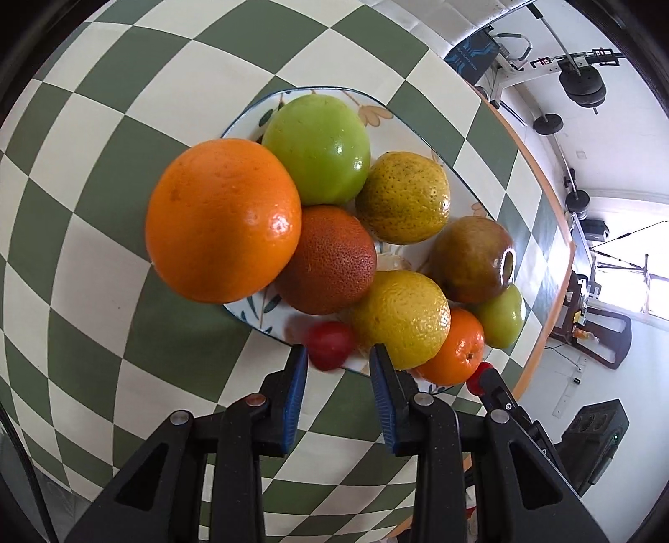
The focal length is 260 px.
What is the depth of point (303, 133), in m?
0.095
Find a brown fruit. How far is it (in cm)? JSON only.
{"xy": [328, 274], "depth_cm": 10.7}
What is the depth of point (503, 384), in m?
0.160
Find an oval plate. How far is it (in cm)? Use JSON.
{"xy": [263, 310], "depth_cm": 13.8}
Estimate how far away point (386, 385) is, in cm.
8.5
